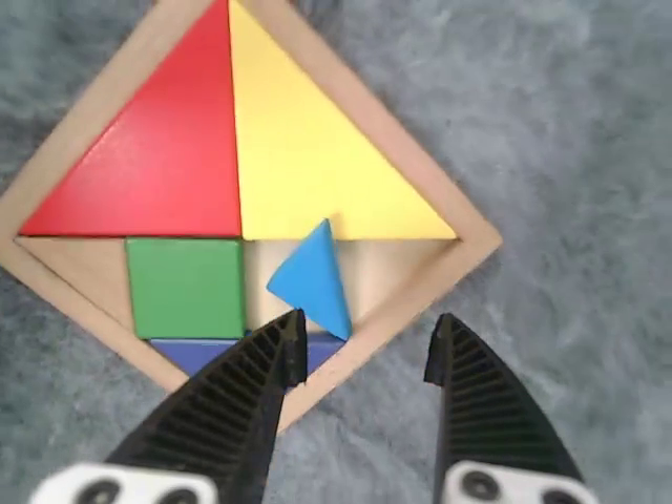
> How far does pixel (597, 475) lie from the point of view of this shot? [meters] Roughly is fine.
Somewhere near 0.20 meters.
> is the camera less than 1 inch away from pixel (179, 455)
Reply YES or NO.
NO
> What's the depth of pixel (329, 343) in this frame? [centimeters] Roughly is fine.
I'd say 17 centimeters.
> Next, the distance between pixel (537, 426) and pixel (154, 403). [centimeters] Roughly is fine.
The distance is about 15 centimeters.
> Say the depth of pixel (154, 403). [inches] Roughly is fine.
Roughly 7 inches from the viewpoint.
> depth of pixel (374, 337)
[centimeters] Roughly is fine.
The camera is 17 centimeters from pixel (374, 337).
